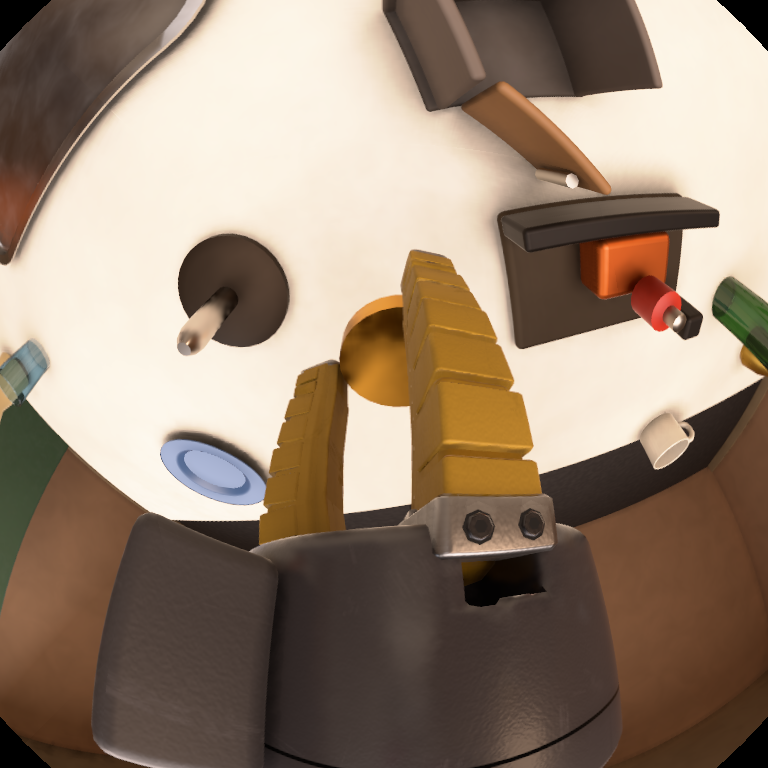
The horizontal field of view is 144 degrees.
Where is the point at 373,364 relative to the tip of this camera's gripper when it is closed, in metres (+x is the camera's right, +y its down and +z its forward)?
(-0.013, 0.004, -0.003)

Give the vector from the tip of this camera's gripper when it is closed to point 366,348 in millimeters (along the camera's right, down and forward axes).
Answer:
(-16, -3, -9)

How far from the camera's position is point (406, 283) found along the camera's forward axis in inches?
3.96

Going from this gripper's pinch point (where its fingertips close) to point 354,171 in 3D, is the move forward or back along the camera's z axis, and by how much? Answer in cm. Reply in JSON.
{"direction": "forward", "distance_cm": 5.0}

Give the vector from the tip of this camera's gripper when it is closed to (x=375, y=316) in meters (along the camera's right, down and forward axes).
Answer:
(-0.011, -0.015, -0.019)

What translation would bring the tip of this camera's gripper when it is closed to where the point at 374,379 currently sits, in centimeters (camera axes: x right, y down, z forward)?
(-1.3, 1.0, 0.3)

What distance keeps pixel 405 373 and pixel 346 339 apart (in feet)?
0.10

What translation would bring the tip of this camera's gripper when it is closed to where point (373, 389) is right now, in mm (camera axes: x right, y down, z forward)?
(-13, 15, 7)

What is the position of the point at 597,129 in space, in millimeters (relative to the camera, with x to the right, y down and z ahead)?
(177, -211, 146)

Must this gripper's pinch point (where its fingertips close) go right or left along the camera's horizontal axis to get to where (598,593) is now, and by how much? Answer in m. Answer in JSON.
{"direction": "right", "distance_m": 0.030}

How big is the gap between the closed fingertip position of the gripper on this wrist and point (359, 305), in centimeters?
14.4

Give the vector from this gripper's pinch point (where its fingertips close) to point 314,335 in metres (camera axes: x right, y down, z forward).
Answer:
(-0.075, -0.035, 0.149)

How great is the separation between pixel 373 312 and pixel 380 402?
0.163 ft

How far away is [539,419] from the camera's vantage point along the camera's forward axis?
37.3 cm

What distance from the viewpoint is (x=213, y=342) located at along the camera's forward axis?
0.29m

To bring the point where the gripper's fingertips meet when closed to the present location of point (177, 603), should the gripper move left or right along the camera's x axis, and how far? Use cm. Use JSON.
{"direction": "left", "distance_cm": 3.2}

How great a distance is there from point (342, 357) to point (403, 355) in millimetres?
27

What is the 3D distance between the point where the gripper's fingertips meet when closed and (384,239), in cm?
13.6

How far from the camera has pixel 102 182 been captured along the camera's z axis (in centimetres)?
15.8

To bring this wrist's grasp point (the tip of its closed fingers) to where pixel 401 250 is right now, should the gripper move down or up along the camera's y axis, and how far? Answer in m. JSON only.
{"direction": "up", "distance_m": 0.097}
